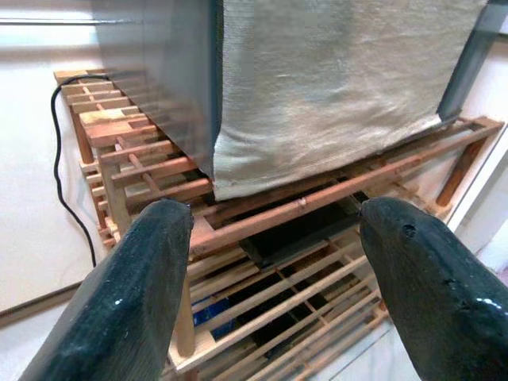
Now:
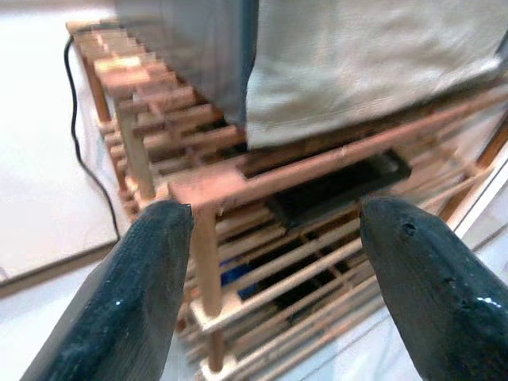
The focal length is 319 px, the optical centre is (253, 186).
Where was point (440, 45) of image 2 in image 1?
[383, 110]
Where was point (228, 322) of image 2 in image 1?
[202, 361]
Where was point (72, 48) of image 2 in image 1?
[59, 96]
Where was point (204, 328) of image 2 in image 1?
[178, 368]
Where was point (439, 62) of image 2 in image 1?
[384, 123]
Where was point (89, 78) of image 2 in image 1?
[74, 123]
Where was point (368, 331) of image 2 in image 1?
[346, 366]
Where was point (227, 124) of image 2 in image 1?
[200, 175]
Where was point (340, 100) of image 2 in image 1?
[297, 158]
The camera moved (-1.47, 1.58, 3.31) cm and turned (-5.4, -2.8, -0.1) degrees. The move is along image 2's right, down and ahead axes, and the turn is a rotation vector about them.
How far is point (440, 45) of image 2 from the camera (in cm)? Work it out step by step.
In image 1: (383, 110)
Lens distortion: small
Without the rotation = (383, 110) rotated by (5.4, 2.8, 0.1) degrees = (406, 76)
Disparity in x = 406 - 440 = -34 px
Pixels from centre = 406 - 253 = 153 px
Depth = (focal length × move right - pixels from centre × move ahead) / disparity = (319 × (-1.47) - 153 × 3.31) / (-34) = (-468.93 - 506.43) / (-34) = -975.36 / (-34) = 28.7 cm
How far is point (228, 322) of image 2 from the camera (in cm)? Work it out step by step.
In image 1: (202, 361)
Lens distortion: small
Without the rotation = (202, 361) rotated by (5.4, 2.8, 0.1) degrees = (220, 323)
Disparity in x = 220 - 228 = -8 px, too small to triangulate
Depth ≈ 35.7 cm
